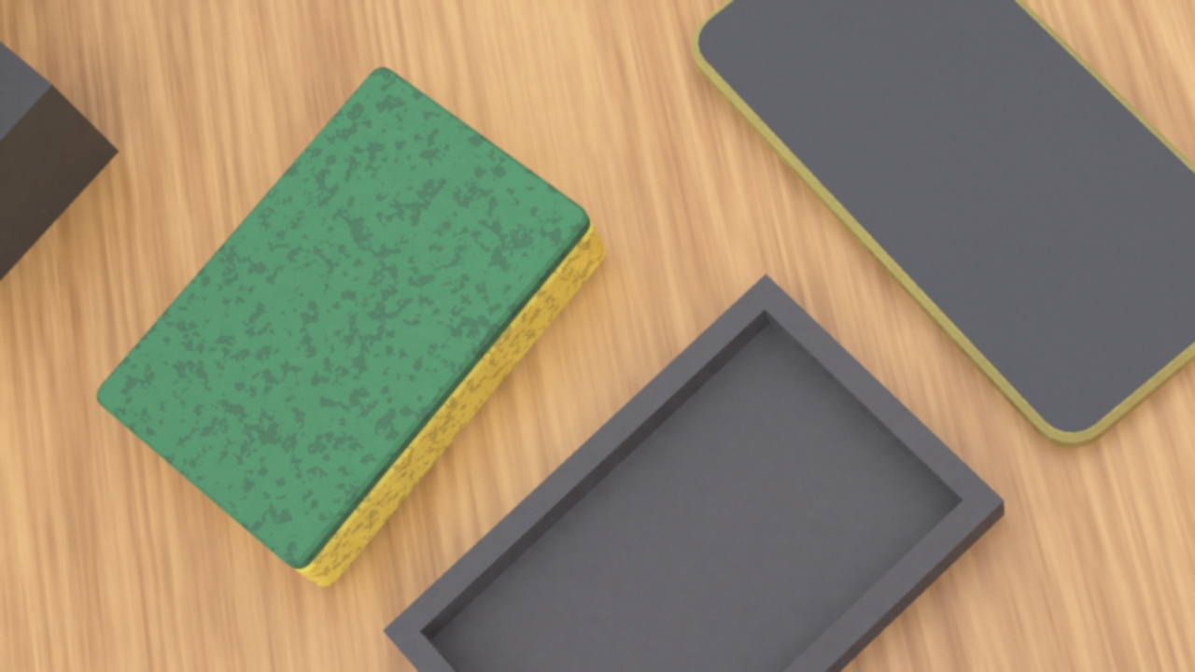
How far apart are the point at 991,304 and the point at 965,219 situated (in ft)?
0.075

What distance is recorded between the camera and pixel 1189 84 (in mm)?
522

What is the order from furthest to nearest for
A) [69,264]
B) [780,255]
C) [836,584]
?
[69,264], [780,255], [836,584]

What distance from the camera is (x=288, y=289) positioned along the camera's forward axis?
522mm

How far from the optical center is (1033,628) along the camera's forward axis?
487mm

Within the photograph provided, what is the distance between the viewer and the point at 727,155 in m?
0.540

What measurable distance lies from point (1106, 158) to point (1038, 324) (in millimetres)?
46

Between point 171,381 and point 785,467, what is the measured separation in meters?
0.154

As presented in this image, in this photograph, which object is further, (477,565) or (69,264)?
(69,264)

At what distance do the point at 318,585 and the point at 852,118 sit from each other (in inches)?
7.03

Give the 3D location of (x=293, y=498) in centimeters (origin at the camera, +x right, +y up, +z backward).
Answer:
(-7.3, -3.9, -50.4)

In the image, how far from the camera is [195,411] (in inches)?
20.33

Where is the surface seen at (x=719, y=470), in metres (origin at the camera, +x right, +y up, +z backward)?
(0.030, -0.033, -0.510)

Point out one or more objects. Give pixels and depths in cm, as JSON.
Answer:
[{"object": "sponge", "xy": [353, 324], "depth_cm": 51.6}]

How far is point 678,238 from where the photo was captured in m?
0.536

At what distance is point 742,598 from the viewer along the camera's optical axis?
0.499 metres

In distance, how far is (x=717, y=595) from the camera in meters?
0.501

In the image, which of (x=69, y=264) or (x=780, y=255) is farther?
(x=69, y=264)
